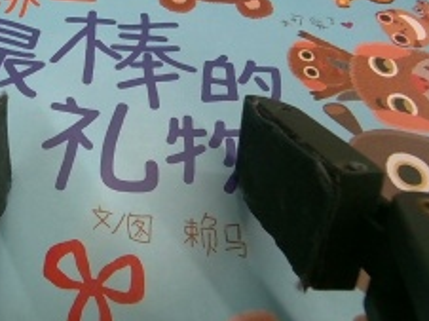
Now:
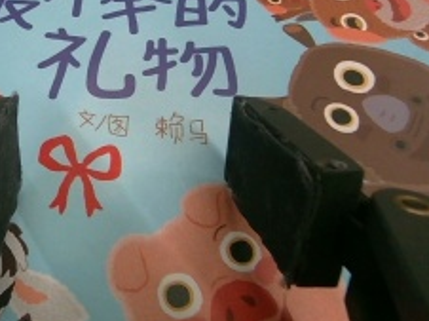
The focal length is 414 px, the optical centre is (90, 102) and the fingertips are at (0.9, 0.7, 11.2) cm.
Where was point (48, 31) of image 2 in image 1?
[54, 101]
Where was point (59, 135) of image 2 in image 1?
[69, 240]
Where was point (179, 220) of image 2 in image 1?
out of view
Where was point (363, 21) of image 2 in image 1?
[412, 104]
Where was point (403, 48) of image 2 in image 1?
out of view
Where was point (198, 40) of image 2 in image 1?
[228, 120]
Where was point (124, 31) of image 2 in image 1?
[143, 104]
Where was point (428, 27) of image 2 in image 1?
out of view
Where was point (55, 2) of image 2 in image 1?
[63, 65]
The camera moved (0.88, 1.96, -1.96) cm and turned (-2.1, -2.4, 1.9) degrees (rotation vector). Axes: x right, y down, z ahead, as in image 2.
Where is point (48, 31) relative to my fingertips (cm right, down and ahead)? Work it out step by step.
Match in image 1: (54, 101)
Lens distortion: small
Corrected for the turn = (54, 101) rotated by (2.1, 2.4, -1.9) degrees = (71, 87)
Disparity in y = 87 - 31 = 56 px
Pixels from centre = 87 - 102 = -15 px
Depth = (focal length * move down - pixels from centre * move ahead) / disparity = (414 * 1.96 - (-15) * (-1.96)) / 56 = (811.44 - 29.4) / 56 = 782.04 / 56 = 14.0 cm
Right of the camera = (x - centre x) * depth / focal length = (48 - 90) * 14.0 / 414 = -1.4 cm
Down from the camera = (y - centre y) * depth / focal length = (31 - 102) * 14.0 / 414 = -2.4 cm
From the fingertips = (right, down, depth) - fingertips = (-1.4, -2.4, 14.0) - (0.9, 0.7, 11.2) = (-2.3, -3.1, 2.8) cm
Between the fingers? no
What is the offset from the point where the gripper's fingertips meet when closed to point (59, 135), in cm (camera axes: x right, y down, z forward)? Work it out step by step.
Match in image 1: (69, 240)
Lens distortion: small
Corrected for the turn = (69, 240) rotated by (2.1, 2.4, -1.9) degrees = (91, 224)
Disparity in y = 224 - 135 = 89 px
Pixels from centre = 224 - 102 = 122 px
Depth = (focal length * move down - pixels from centre * move ahead) / disparity = (414 * 1.96 - 122 * (-1.96)) / 89 = (811.44 - (-239.12)) / 89 = 1050.56 / 89 = 11.8 cm
Right of the camera = (x - centre x) * depth / focal length = (59 - 90) * 11.8 / 414 = -0.9 cm
Down from the camera = (y - centre y) * depth / focal length = (135 - 102) * 11.8 / 414 = 0.9 cm
From the fingertips = (right, down, depth) - fingertips = (-0.9, 0.9, 11.8) - (0.9, 0.7, 11.2) = (-1.8, 0.2, 0.6) cm
Between the fingers? yes
